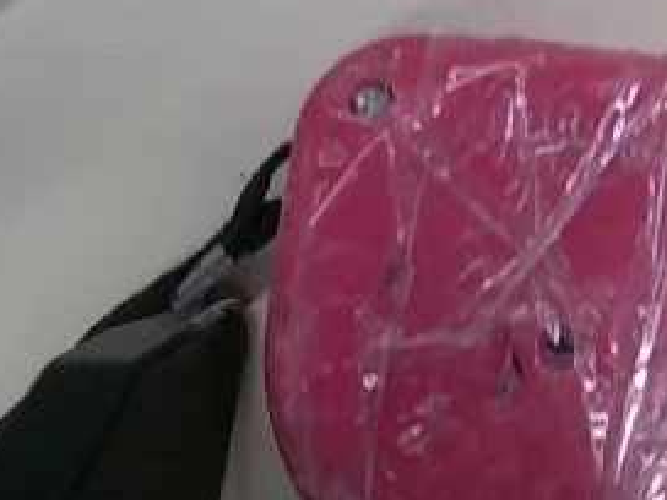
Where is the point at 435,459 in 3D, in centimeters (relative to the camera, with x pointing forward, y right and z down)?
(8.2, 0.9, 1.8)

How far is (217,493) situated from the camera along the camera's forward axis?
3.80 inches

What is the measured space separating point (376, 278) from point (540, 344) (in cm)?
1.6

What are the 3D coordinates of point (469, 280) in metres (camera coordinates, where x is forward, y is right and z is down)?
(0.084, 0.012, 0.003)

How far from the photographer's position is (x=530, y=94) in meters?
0.087

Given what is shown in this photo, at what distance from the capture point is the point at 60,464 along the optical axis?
68 millimetres

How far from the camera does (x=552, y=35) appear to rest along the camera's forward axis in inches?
4.16

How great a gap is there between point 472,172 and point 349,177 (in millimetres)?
11

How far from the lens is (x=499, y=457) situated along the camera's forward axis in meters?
0.081

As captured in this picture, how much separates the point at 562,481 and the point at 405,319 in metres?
0.019

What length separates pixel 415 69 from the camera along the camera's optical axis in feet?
0.294

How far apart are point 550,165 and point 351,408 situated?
0.028 m

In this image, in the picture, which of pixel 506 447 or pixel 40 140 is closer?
pixel 506 447

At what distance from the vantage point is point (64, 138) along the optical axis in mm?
110

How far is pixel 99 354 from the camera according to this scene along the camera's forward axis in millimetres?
83

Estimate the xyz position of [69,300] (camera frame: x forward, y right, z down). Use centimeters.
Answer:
(10.7, -2.7, 0.5)

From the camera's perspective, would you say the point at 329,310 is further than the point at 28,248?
No

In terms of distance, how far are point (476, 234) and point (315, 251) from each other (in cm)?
1.5

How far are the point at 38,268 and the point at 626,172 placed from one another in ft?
0.206

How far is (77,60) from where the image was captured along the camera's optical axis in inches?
4.36

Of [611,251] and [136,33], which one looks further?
[136,33]
